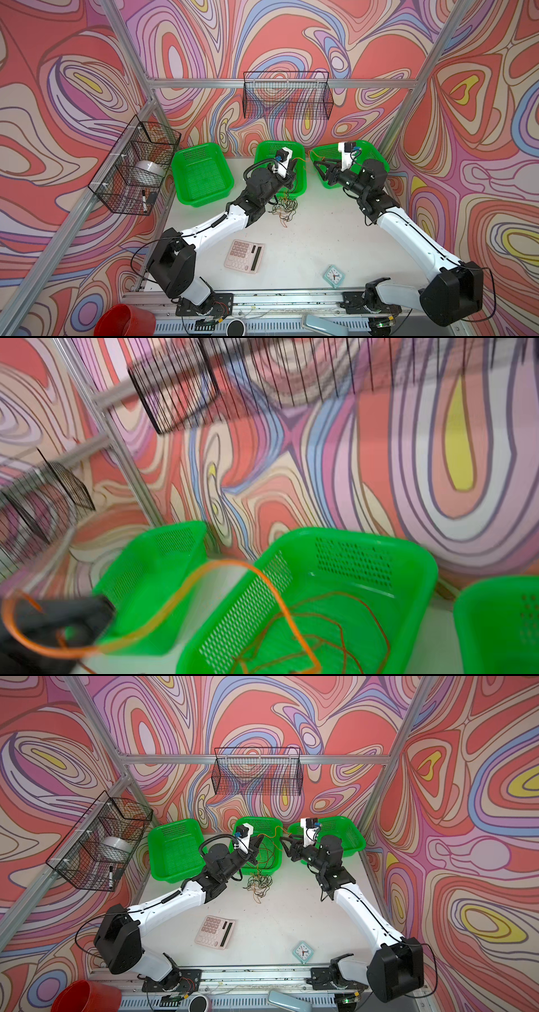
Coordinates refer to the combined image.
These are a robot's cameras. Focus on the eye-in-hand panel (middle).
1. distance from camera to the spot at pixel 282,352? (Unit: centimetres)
That's 45.9cm.
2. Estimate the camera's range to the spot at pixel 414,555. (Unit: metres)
Approximately 0.473m.
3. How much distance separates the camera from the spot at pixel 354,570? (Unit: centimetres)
The depth is 55.6cm.
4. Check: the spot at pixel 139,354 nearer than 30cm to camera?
No
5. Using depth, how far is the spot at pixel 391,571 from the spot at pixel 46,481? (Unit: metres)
0.760m
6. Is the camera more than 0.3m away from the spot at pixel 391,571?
Yes
